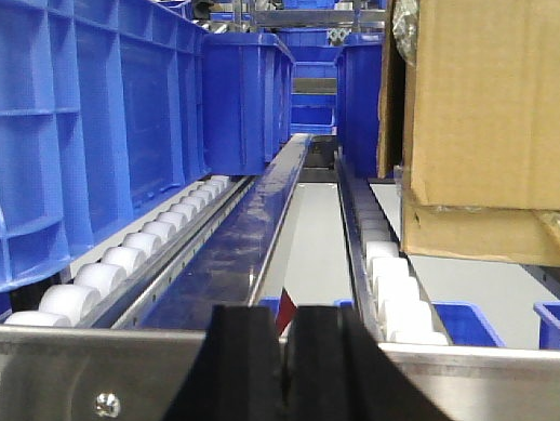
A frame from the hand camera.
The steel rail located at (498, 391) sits 19.2 cm from the camera.
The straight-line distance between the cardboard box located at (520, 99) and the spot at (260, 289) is 18.1 cm.
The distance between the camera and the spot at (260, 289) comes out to 31.8 cm.
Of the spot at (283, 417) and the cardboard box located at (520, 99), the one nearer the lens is the spot at (283, 417).
